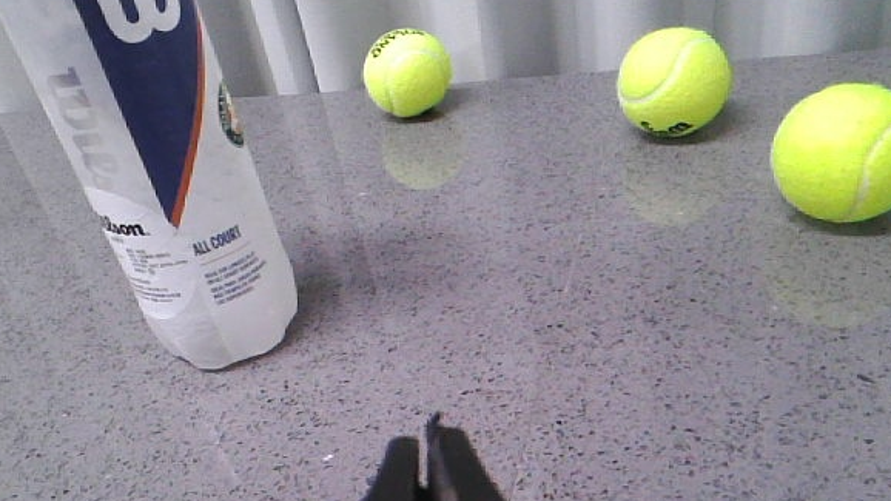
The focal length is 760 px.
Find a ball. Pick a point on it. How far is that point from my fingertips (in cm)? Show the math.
Where the fingertips would meet: at (434, 491), depth ≈ 11.7 cm
Ball: at (842, 142), depth ≈ 35.0 cm
Ahead = object depth − fingertip depth = 35.0 − 11.7 = 23.3 cm
Right of the fingertips ≈ 19.3 cm
Down from the fingertips ≈ -9.6 cm
Straight-line distance = √(ahead² + right² + down²) = √(23.3² + 19.3² + (-9.6)²) = 31.7 cm
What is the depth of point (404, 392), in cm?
33.8
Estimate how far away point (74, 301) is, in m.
0.459
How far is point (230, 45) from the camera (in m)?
0.722
